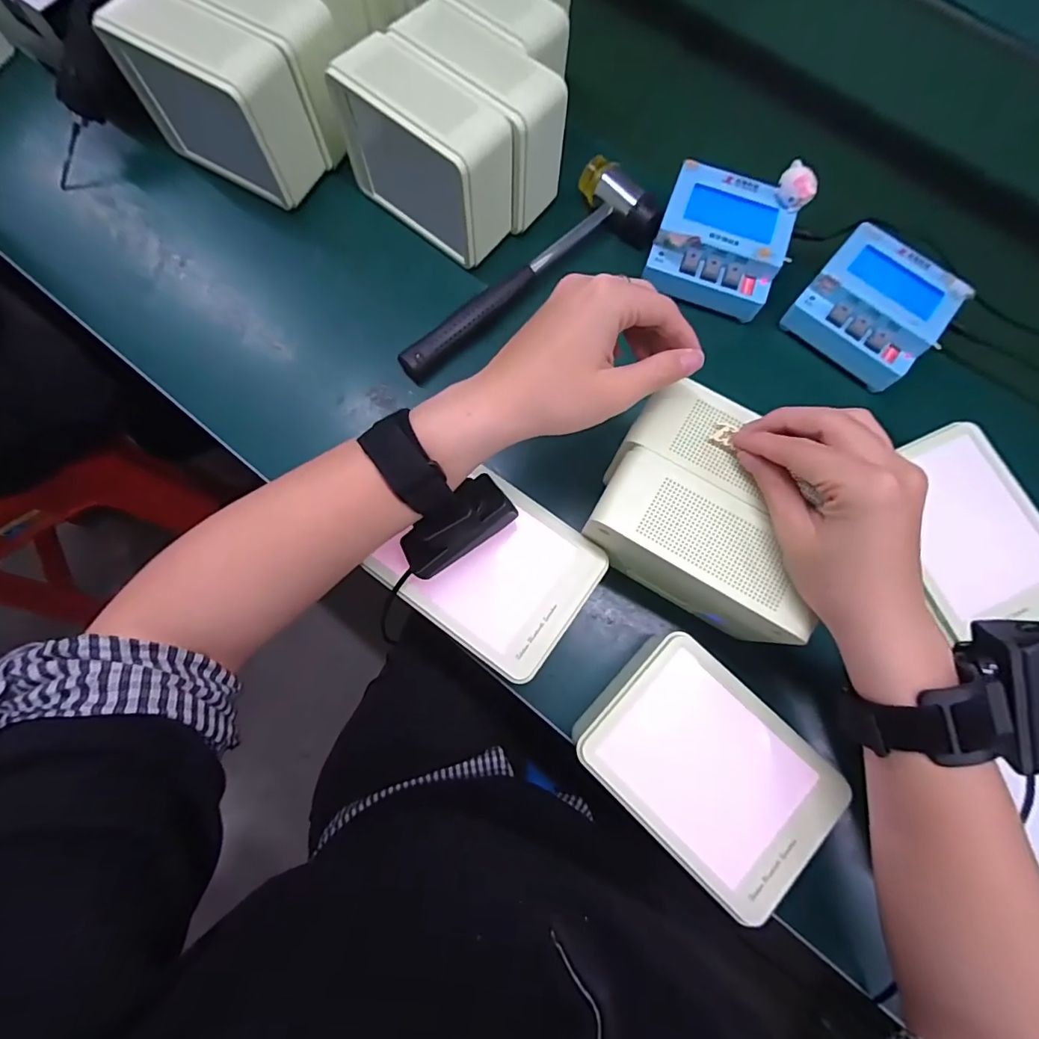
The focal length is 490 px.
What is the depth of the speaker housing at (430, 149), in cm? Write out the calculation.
Endpoints: (327, 75), (511, 213)
True size ≈ 18.4 cm
Apparent size = sqrt((511 - 327)^2 + (213 - 75)^2) = 230 px
Distance = focal length * true size / apparent size = 490 * 18.4 / 230 = 39.2 cm
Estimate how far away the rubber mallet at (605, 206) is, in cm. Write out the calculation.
Endpoints: (624, 170), (415, 383)
True size ≈ 25.0 cm
Apparent size = sqrt((624 - 415)^2 + (383 - 170)^2) = 298 px
Distance = focal length * true size / apparent size = 490 * 25.0 / 298 = 41.1 cm
